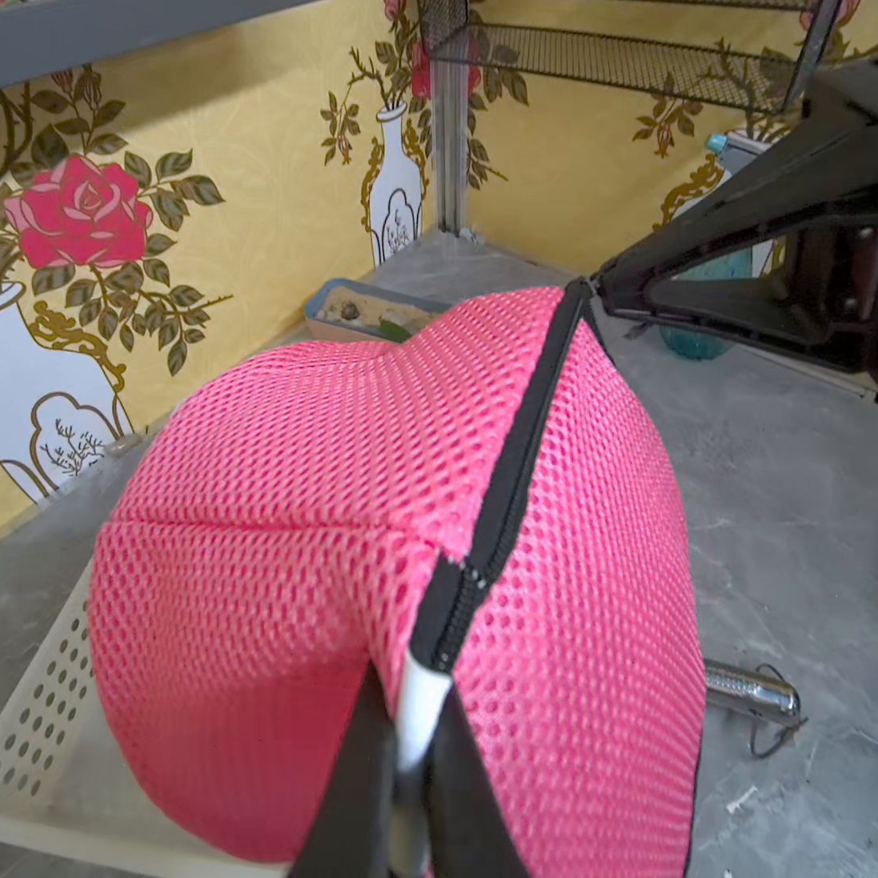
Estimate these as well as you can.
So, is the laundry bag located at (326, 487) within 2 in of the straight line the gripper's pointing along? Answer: yes
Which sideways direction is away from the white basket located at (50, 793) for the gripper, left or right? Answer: right
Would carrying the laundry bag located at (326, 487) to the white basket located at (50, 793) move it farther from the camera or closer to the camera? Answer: farther
